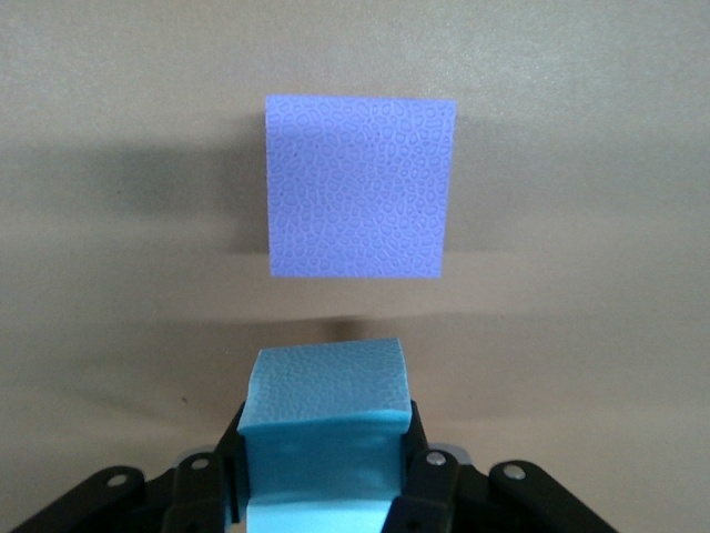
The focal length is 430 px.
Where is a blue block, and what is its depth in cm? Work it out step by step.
Pixel: (326, 416)
Opposite edges: (246, 445), (402, 433)
Size in pixels = sqrt((402 - 246)**2 + (445 - 433)**2) = 156 px
Real size ~ 4.6 cm
Depth = focal length * real size / size in pixels = 430 * 4.6 / 156 = 12.7 cm
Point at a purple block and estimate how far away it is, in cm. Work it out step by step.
Pixel: (358, 167)
Opposite edges: (269, 185), (447, 188)
Size in pixels = sqrt((447 - 269)**2 + (188 - 185)**2) = 178 px
Real size ~ 5.7 cm
Depth = focal length * real size / size in pixels = 430 * 5.7 / 178 = 13.8 cm
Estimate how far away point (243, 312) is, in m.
0.21
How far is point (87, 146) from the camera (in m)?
0.19
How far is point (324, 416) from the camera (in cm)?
12.5
